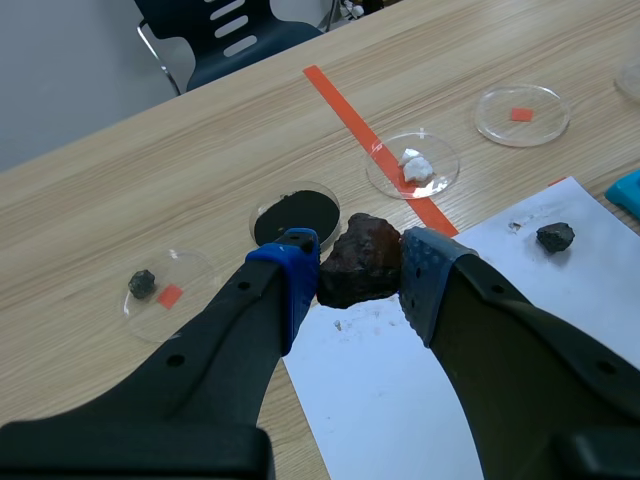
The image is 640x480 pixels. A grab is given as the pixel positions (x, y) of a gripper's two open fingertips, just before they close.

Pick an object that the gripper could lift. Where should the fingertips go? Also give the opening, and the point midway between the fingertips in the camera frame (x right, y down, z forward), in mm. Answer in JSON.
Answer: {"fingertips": [[122, 318], [170, 260]], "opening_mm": 68, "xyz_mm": [-165, 39, 366]}

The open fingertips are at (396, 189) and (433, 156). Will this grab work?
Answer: Yes

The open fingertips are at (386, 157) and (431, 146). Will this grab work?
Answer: No

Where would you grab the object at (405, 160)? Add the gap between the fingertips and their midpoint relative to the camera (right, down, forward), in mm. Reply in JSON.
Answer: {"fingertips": [[381, 180], [449, 161]], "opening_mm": 69, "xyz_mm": [91, -75, 387]}

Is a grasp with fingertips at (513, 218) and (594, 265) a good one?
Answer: Yes

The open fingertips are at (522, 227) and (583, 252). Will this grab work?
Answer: Yes

